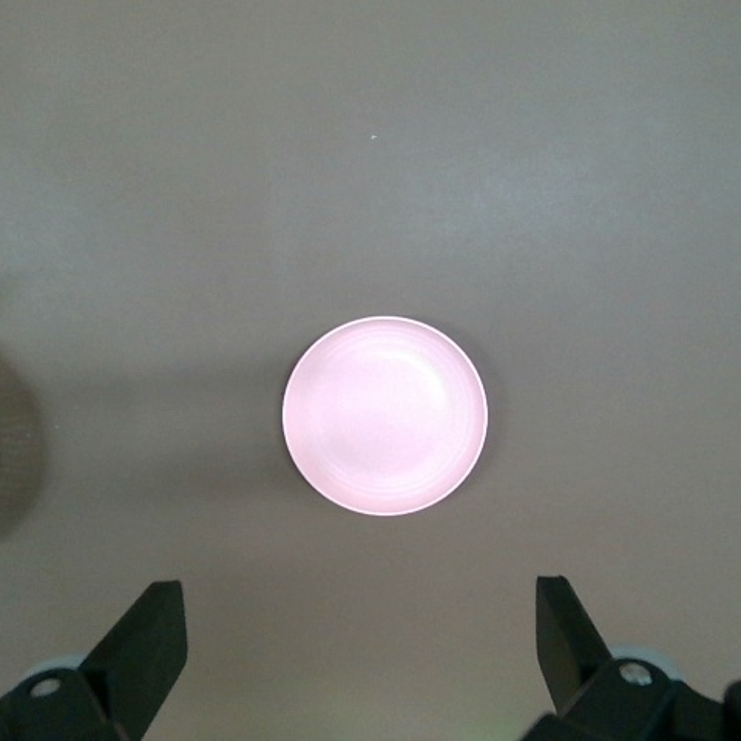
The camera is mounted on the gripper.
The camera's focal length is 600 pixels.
Q1. Across, is the pink plate bigger than 9 cm?
A1. Yes

